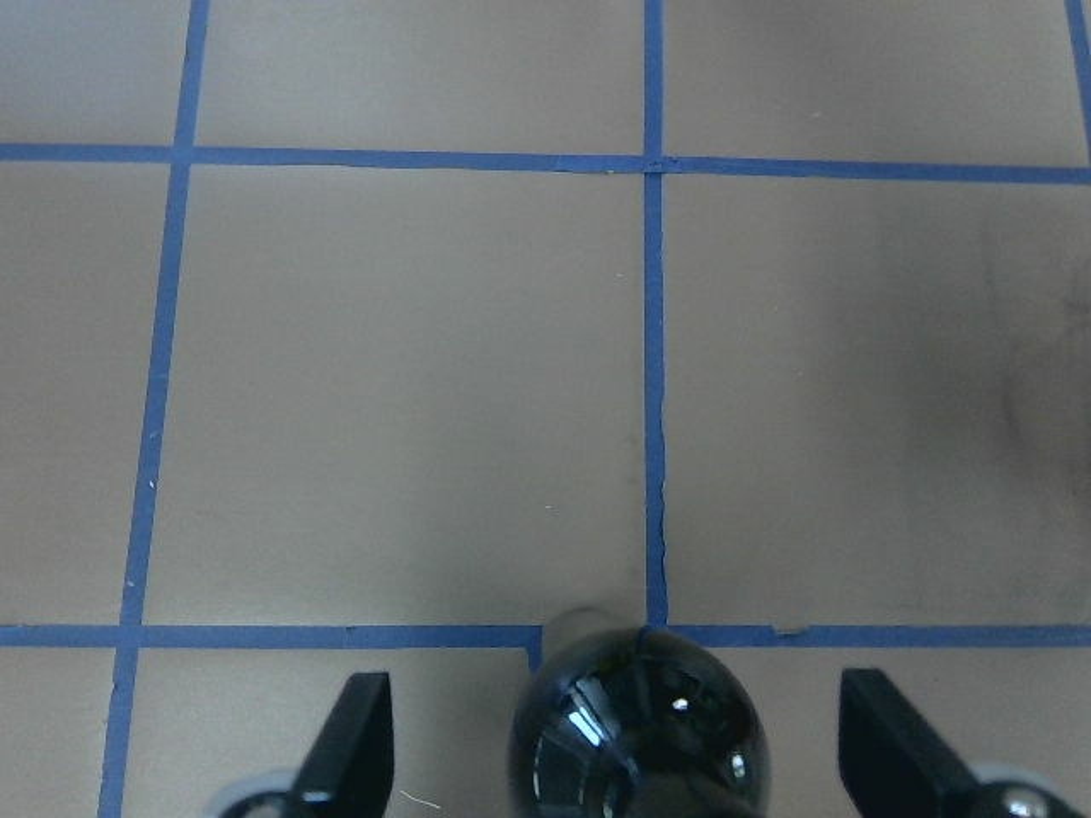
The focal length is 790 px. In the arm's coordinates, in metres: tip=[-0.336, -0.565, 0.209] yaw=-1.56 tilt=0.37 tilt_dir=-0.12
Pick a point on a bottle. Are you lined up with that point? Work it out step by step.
Bottle: pixel (634, 725)
Where the gripper would land: (590, 677)
Offset right in the image ≈ 0.010 m
Offset up in the image ≈ -0.010 m
Image right, in the arm's axes = (cos(yaw), sin(yaw)) = (cos(-1.56), sin(-1.56)) = (0.011, -1.000)
Image up, in the arm's axes = (-sin(yaw), cos(yaw)) = (1.000, 0.011)
Move = offset right · image right + offset up · image up = 0.010 · (0.011, -1.000) + (-0.010) · (1.000, 0.011) = (-0.010, -0.010) m
Target = tip + move = (-0.336, -0.565) + (-0.010, -0.010) = (-0.346, -0.575) m
Length of the move = √((-0.010)² + (-0.010)²) = 0.014 m
Lined up (within 0.02 m)? 0.014 < 0.02, so yes
